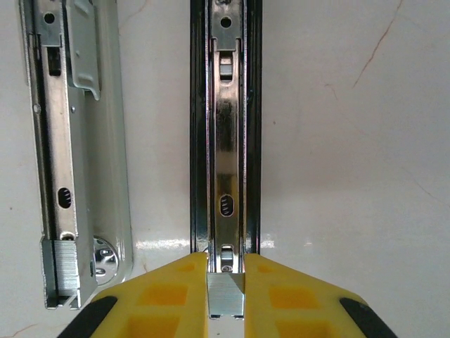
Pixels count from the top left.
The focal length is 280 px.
**Question:** What two moves in the plane normal to the approach direction would put the TCP in line with the stapler at (225, 141) in centimetres?
**Answer:** 0.1 cm left and 3.4 cm up.

**Question:** Is the gripper going to be short of the stapler at (225, 141) even after moving 2 cm in the direction it points? Answer yes or no.
**Answer:** yes

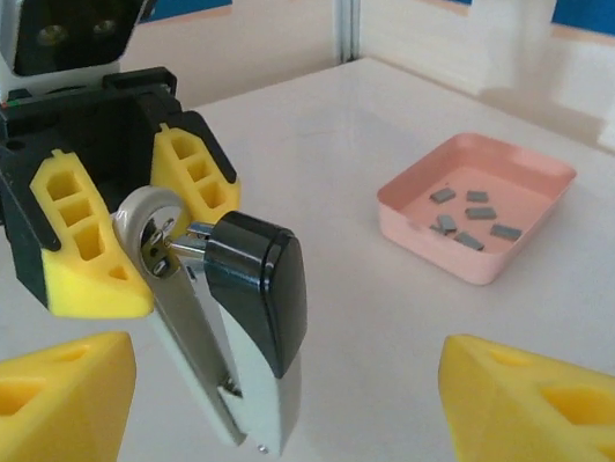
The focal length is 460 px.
**Question:** Is the gripper going to be short of the stapler at (249, 308) even after moving 3 cm in the direction it points? Answer yes or no.
**Answer:** yes

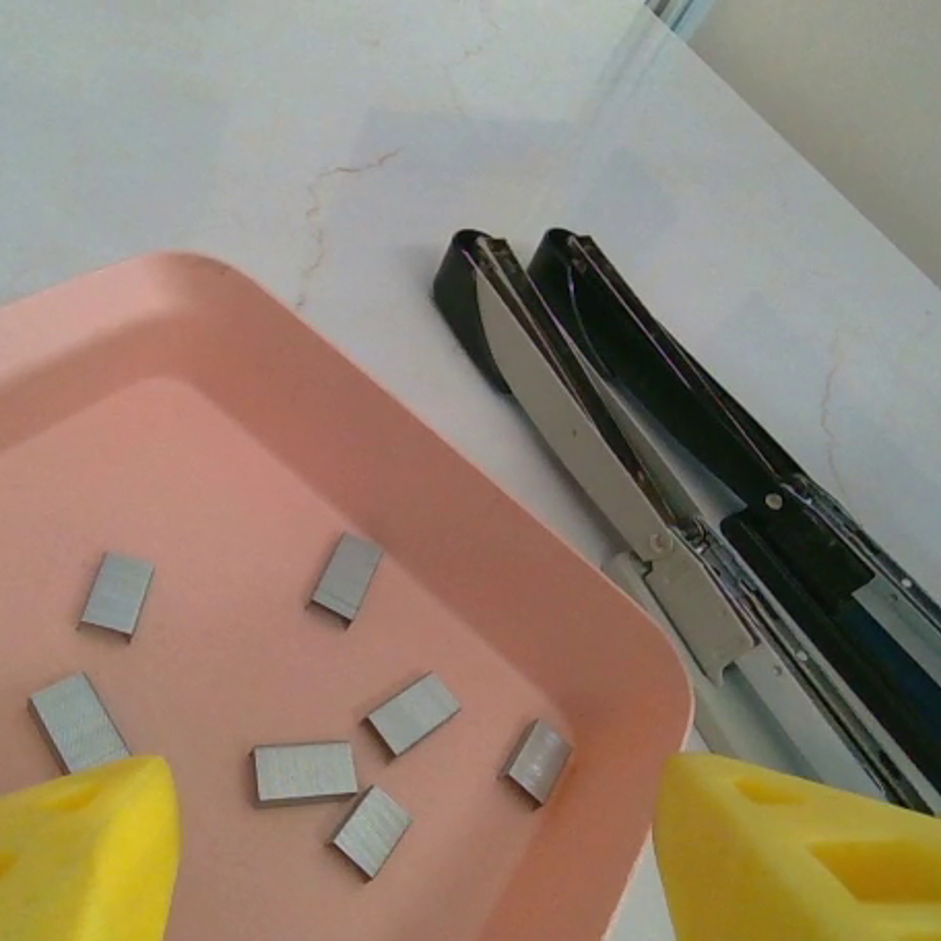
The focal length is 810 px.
**Question:** Is the gripper going to be short of the stapler at (669, 518) even after moving 40 cm in the direction it points? Answer yes or no.
**Answer:** no

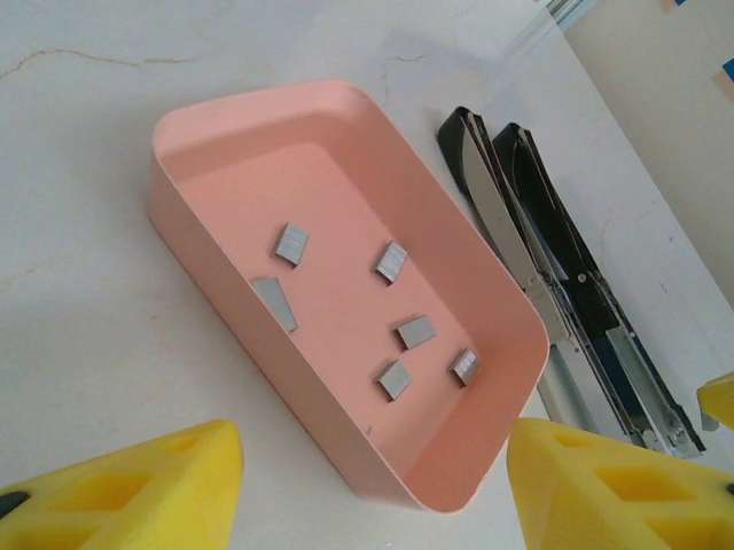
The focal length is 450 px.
**Question:** Is the gripper going to be short of the pink tray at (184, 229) even after moving 20 cm in the direction it points? Answer yes or no.
**Answer:** no

